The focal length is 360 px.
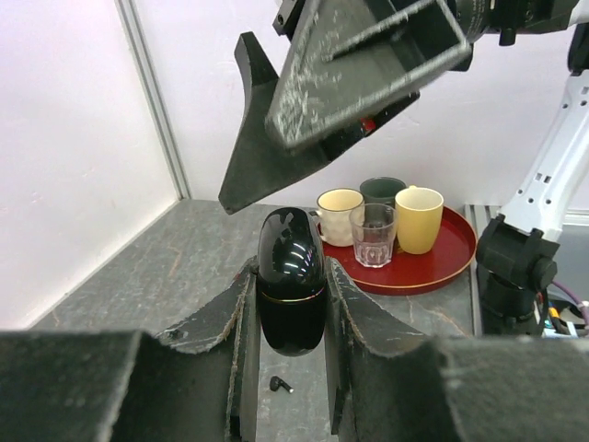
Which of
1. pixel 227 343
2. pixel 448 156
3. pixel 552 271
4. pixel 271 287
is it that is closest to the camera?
pixel 227 343

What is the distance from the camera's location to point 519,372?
0.032 metres

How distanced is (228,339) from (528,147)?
789 mm

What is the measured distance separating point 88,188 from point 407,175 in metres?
0.676

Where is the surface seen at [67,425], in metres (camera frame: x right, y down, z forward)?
(-0.019, 0.016, 0.029)

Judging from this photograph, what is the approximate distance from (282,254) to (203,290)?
0.562 metres

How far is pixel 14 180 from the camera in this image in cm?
60.4

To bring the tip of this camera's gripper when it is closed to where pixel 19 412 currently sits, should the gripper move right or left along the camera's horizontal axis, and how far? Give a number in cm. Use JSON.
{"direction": "left", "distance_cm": 2.1}

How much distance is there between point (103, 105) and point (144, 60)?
0.508ft

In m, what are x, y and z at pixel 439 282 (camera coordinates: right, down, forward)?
(0.220, 0.094, 0.566)

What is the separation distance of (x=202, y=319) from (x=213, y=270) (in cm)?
62.7

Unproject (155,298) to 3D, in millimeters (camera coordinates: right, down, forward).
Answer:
(-257, 137, 641)

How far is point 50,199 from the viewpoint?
26.18 inches

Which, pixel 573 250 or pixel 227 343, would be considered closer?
pixel 227 343

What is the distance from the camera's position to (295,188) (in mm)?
888

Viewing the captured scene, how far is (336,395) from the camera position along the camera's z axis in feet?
0.320

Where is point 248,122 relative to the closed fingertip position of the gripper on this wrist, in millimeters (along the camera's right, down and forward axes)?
(-29, -78, 66)

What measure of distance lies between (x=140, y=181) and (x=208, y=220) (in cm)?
19.5

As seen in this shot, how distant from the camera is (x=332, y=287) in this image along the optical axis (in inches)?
4.48

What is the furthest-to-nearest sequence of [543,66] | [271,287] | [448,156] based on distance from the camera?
[448,156]
[543,66]
[271,287]

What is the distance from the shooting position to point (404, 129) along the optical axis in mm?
743

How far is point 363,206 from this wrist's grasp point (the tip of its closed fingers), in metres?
0.526

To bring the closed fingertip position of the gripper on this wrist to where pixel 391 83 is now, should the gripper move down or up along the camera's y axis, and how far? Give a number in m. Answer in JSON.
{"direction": "up", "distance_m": 0.071}

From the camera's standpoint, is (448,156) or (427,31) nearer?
(427,31)

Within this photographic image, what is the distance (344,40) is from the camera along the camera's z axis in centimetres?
13.1

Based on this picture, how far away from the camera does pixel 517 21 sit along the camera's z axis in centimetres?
23.6

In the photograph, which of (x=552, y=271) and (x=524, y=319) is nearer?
(x=552, y=271)
